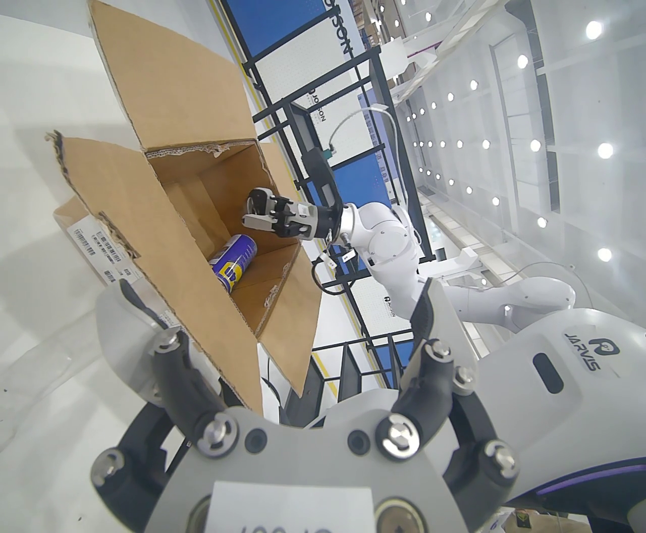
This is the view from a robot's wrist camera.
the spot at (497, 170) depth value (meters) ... 4.378
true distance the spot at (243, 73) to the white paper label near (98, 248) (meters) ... 3.257
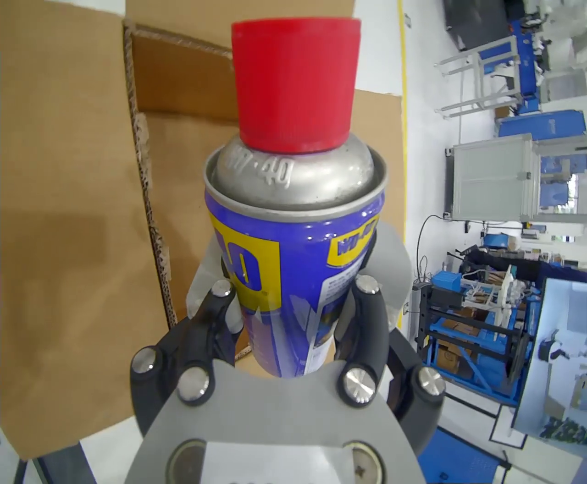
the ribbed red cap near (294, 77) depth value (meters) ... 0.052
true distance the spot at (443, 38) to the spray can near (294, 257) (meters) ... 4.051
